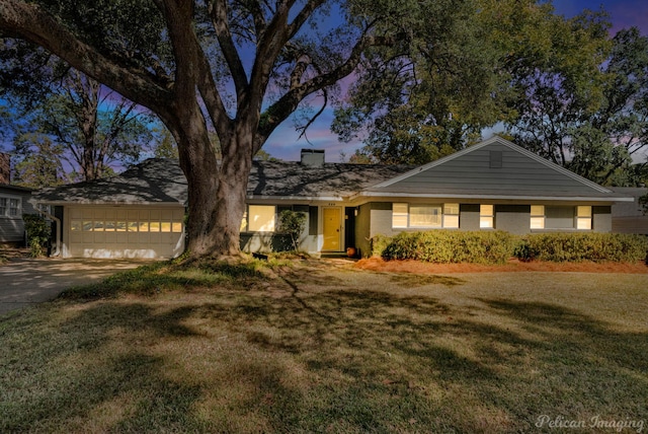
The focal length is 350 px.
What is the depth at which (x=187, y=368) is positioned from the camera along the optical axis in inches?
144

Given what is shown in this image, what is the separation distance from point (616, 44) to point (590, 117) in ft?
17.2

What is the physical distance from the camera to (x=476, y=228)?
14.3 m

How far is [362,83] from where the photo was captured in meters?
14.3

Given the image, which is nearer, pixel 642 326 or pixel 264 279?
pixel 642 326

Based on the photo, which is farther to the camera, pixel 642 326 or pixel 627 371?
pixel 642 326

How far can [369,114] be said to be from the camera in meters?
17.1

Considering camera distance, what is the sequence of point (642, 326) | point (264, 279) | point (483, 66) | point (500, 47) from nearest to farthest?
point (642, 326) < point (264, 279) < point (483, 66) < point (500, 47)

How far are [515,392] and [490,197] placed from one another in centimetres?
1201

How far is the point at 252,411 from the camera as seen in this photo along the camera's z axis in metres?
2.85

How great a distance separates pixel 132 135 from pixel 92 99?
299 cm

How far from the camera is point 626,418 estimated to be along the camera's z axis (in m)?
2.81

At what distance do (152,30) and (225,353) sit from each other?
11.2 m

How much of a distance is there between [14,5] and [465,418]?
8.62 metres

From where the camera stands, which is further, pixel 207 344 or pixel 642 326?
pixel 642 326

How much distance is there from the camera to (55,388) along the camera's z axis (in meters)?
3.24

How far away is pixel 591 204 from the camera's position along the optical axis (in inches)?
587

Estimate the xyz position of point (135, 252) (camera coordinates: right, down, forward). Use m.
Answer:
(-8.16, 1.55, 14.93)

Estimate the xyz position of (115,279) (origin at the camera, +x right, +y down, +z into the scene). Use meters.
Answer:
(-4.81, 1.44, 7.99)

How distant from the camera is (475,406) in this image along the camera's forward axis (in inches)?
116

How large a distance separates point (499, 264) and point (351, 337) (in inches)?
359

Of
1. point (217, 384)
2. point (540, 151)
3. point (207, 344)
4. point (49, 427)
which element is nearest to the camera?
point (49, 427)

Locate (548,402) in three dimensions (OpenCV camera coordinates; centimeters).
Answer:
(197, 163, 304)
